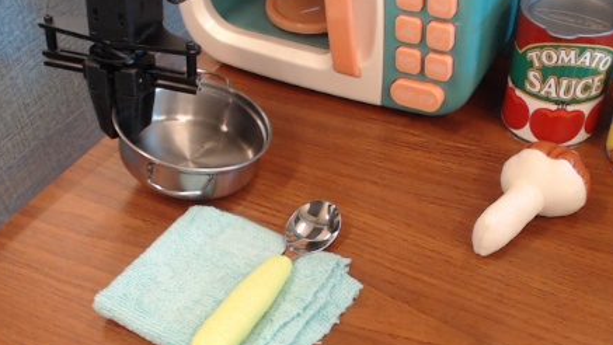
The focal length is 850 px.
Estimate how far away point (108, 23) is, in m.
0.499
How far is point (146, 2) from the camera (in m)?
0.509
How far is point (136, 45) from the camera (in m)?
0.505
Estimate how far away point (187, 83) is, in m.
0.518
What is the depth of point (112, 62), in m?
0.526
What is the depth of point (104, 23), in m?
0.500
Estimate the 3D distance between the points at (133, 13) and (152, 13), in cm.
2.5
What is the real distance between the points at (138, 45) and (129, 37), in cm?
0.7
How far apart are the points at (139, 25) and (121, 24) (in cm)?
1.2
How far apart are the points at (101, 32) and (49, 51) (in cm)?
4.8
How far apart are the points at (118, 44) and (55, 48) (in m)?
0.052
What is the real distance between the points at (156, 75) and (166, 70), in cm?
0.7
